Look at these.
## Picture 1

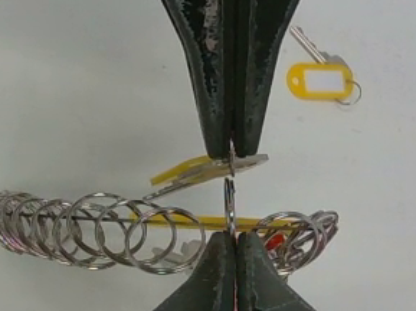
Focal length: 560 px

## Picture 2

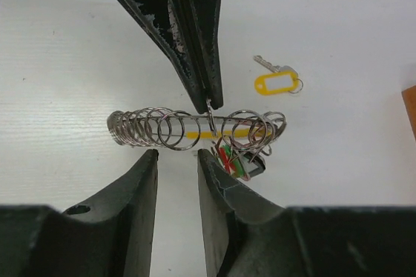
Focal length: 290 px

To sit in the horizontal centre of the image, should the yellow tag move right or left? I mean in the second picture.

Left.

